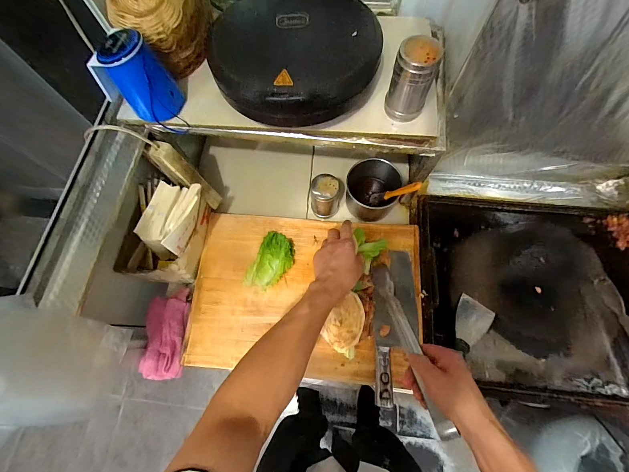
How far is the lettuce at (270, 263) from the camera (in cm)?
63.5
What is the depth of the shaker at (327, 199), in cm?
65.9
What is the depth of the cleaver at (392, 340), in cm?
59.5
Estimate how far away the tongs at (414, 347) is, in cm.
47.5
